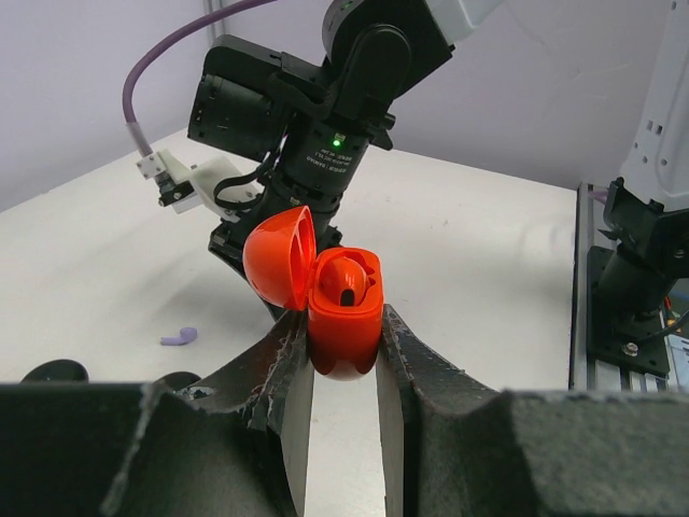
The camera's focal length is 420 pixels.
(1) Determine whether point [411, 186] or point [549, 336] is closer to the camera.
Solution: point [549, 336]
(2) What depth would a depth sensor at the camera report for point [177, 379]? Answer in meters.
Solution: 0.340
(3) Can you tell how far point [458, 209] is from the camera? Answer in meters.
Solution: 0.611
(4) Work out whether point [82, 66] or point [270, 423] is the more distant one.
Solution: point [82, 66]
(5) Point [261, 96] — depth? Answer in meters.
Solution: 0.268
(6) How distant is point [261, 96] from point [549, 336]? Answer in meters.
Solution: 0.355
